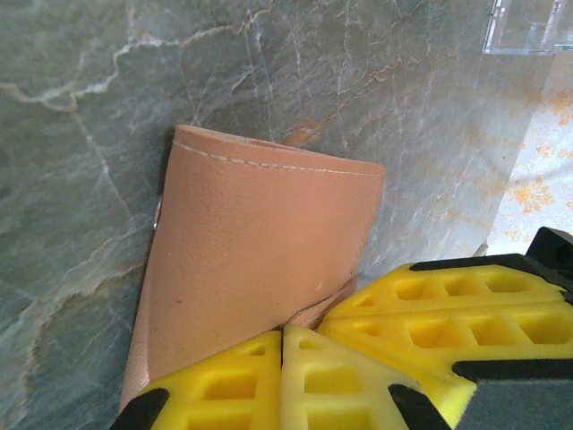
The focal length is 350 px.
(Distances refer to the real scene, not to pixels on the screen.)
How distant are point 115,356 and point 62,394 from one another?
0.010m

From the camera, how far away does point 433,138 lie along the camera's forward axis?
179 millimetres

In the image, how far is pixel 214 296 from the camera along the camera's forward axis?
0.068 m

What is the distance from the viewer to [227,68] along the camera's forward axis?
0.068 meters

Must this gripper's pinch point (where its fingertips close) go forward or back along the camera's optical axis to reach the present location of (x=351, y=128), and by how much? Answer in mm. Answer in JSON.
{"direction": "forward", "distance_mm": 18}

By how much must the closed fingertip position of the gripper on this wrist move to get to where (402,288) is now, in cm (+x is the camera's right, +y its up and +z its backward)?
(3.5, 1.3, -1.2)

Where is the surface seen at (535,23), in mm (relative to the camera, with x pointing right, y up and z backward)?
(138, 105, -190)

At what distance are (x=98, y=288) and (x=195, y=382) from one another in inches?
0.97

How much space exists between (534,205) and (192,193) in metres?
0.654

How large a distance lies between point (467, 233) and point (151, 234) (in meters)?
0.386

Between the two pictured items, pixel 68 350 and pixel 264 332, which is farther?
pixel 264 332

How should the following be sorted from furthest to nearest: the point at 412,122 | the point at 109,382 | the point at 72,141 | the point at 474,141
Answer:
1. the point at 474,141
2. the point at 412,122
3. the point at 109,382
4. the point at 72,141

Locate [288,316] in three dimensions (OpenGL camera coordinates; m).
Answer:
(0.002, -0.025, -0.089)

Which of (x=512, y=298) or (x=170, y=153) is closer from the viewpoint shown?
(x=170, y=153)

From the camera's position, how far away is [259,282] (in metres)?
0.075

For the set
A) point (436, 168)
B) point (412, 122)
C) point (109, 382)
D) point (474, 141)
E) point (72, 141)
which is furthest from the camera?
point (474, 141)

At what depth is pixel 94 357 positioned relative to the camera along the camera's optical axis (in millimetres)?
66

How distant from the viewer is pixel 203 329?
0.228 ft

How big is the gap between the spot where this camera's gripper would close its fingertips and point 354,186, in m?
0.046

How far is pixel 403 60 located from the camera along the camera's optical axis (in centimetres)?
12.4

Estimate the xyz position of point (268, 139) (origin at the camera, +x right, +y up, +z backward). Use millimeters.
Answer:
(-3, 18, -83)

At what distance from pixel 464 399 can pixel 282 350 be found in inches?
1.49

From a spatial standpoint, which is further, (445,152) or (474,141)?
(474,141)

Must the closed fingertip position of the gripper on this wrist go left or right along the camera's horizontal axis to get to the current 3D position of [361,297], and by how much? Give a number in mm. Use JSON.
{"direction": "right", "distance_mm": 21}

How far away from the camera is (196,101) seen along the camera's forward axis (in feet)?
0.213

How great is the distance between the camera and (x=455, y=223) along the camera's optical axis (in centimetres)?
30.1

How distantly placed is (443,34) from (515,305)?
113mm
